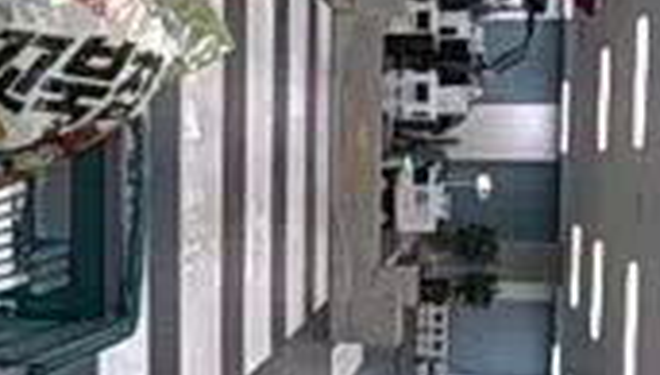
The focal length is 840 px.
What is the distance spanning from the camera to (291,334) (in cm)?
524.3

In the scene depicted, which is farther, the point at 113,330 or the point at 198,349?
the point at 198,349

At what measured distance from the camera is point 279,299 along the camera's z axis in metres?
4.890

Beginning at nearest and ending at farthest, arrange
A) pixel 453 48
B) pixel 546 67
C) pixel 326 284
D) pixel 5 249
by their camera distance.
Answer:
pixel 5 249
pixel 326 284
pixel 453 48
pixel 546 67

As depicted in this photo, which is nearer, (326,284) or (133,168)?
(133,168)

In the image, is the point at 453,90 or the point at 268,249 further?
the point at 453,90

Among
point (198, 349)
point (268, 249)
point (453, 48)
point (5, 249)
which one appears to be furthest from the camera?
point (453, 48)

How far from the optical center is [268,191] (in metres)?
4.562

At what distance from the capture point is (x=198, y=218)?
3.423 meters

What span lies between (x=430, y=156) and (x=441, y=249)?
459.0 centimetres

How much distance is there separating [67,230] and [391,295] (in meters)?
6.614

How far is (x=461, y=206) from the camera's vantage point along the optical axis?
14104mm

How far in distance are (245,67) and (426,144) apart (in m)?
6.374

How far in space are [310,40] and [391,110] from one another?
3.640 m

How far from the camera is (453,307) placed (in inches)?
557.88

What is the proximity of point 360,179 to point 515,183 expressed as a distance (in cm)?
704.8

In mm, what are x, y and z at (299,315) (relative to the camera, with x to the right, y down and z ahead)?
(-214, 842, 5495)

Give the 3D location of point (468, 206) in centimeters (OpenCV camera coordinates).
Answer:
(224.9, 33.2, 1409.1)

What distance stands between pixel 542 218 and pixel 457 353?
104.64 inches

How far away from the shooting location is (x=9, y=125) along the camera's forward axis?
1.268ft

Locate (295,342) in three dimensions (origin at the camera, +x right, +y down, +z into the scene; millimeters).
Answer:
(-232, 994, 5345)

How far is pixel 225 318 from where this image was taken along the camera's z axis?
3.823 meters

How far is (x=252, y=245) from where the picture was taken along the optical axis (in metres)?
4.274
